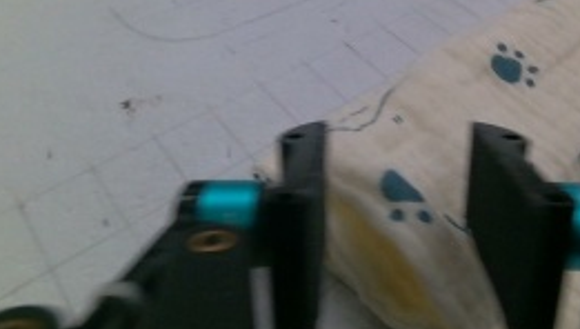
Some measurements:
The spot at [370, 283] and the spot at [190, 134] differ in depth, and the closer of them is the spot at [370, 283].
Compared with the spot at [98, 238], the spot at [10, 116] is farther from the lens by 2.6 cm.
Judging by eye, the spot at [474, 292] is 9.3 cm from the camera.
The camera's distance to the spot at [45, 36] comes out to 18.8 cm.
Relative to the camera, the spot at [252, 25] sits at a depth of 19.3 cm.
